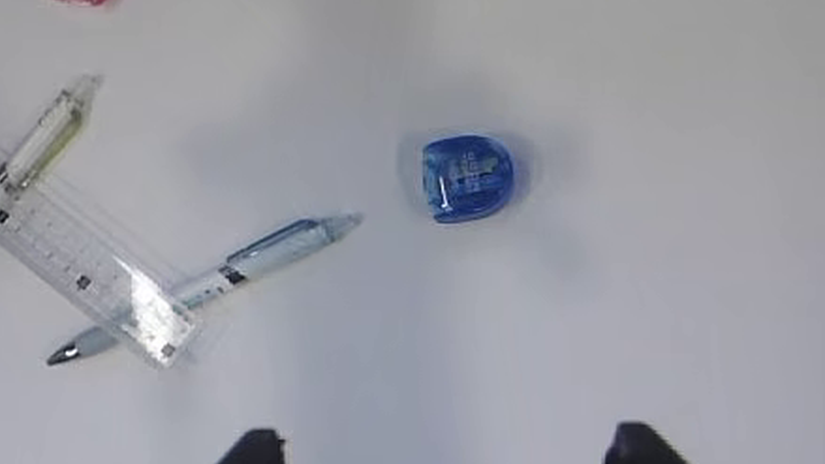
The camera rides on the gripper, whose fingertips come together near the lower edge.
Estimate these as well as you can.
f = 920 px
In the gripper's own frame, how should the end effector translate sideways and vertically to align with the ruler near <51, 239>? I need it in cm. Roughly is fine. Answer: Left by 17 cm, down by 10 cm.
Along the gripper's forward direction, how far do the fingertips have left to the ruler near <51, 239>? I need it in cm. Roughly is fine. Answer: 30 cm.
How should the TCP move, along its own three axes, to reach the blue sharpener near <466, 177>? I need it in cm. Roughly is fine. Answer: Right by 2 cm, down by 6 cm, forward by 28 cm.
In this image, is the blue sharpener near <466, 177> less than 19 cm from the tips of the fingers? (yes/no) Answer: No.
